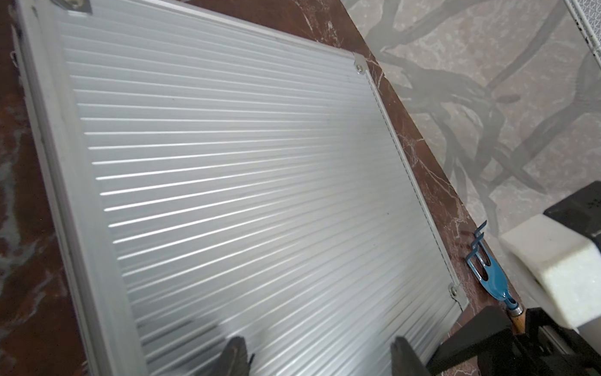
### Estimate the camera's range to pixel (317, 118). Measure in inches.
Around 7.2 inches.

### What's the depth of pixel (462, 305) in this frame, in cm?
The camera is 20.2 centimeters from pixel (462, 305).

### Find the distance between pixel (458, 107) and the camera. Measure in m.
Around 0.419 meters.

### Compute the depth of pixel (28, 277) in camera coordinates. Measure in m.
Depth: 0.131 meters.

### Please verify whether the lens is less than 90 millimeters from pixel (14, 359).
no

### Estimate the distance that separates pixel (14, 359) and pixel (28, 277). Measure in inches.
Best guess: 1.1 inches.

